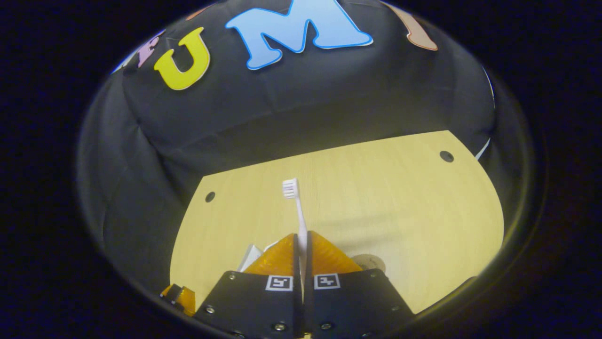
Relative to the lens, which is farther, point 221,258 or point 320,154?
point 320,154

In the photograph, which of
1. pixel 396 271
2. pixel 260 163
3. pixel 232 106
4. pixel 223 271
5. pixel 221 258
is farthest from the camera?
pixel 260 163

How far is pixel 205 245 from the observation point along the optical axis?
36.2 centimetres

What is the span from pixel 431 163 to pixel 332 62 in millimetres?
426

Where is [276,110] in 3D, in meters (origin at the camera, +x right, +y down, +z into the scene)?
(-0.074, -0.209, 0.411)

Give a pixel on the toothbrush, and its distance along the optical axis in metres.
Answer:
(303, 227), 0.142 metres

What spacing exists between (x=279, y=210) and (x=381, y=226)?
0.865 ft

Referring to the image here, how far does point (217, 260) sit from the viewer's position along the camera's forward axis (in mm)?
314

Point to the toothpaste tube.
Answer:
(250, 256)

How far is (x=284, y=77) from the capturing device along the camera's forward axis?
32.6 cm

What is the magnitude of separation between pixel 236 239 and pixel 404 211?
439mm

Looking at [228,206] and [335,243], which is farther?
[228,206]

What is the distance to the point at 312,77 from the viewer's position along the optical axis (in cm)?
32.1

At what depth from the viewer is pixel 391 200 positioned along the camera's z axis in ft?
1.036

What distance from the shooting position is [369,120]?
1.359 feet

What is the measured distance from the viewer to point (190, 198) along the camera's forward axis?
2.429ft

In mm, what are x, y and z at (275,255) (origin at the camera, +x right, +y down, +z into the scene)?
(-20, 72, 100)

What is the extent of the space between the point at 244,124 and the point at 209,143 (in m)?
0.212

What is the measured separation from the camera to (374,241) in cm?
26.4
